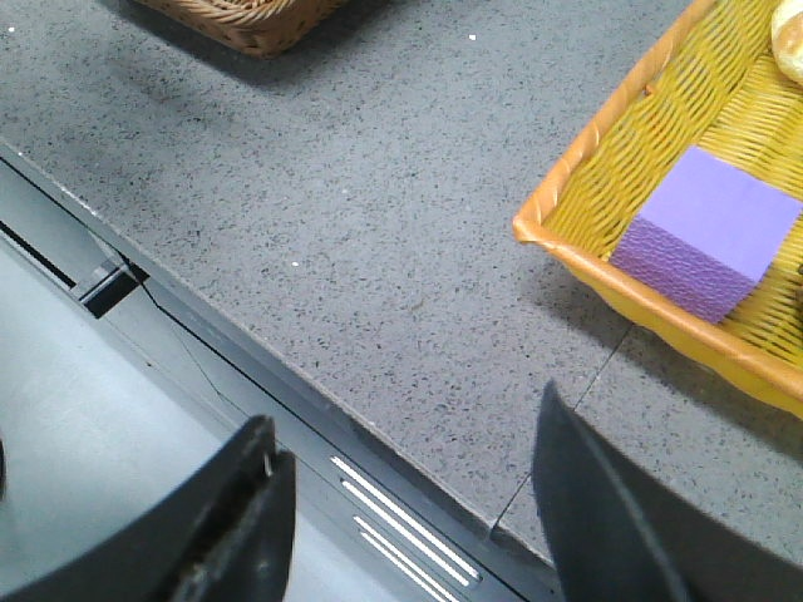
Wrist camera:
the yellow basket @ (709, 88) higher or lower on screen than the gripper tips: higher
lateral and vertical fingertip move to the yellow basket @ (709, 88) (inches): right: 7.8, up: 1.9
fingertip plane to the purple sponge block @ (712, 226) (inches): 7.2
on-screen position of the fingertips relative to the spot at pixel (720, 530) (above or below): above
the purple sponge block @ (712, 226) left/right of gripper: right
